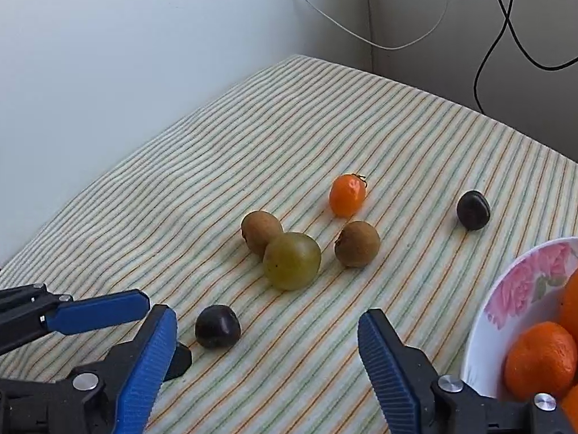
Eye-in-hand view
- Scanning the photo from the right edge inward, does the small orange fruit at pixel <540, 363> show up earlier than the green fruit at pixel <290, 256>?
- Yes
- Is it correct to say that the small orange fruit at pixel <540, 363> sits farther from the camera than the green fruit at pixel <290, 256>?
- No
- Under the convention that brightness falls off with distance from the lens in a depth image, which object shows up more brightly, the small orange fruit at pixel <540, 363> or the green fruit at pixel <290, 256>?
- The small orange fruit
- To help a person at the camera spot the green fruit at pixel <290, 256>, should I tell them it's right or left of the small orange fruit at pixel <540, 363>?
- Left
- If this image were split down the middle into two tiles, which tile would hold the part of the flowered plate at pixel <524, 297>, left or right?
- Right
